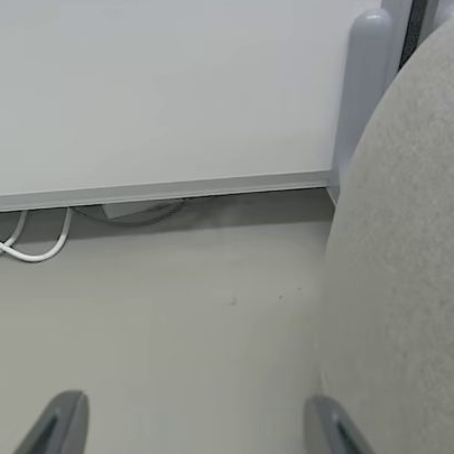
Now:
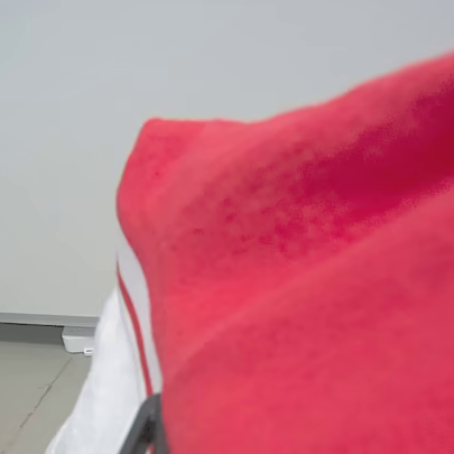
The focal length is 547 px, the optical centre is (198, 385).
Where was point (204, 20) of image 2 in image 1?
out of view
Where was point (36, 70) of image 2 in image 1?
out of view
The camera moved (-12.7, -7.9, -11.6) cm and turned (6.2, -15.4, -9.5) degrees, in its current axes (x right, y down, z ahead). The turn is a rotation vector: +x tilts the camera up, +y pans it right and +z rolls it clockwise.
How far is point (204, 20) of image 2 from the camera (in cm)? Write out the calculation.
In image 1: out of view, so can't triangulate
Depth by eye ≈ 54.5 cm
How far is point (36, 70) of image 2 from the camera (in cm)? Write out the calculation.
In image 1: out of view, so can't triangulate
Depth by eye ≈ 62.0 cm
